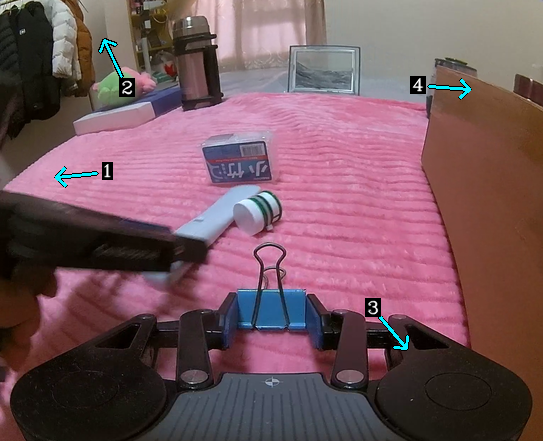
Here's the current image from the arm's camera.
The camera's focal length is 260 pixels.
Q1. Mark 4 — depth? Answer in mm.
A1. The depth at mark 4 is 142 millimeters.

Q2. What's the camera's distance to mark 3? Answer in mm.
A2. From where the picture was taken, mark 3 is about 64 millimeters away.

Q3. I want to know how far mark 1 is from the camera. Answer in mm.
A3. In camera coordinates, mark 1 has a depth of 434 millimeters.

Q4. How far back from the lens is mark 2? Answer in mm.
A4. The image puts mark 2 at a depth of 1260 millimeters.

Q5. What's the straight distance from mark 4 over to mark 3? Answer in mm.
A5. Mark 4 and mark 3 are 194 millimeters apart.

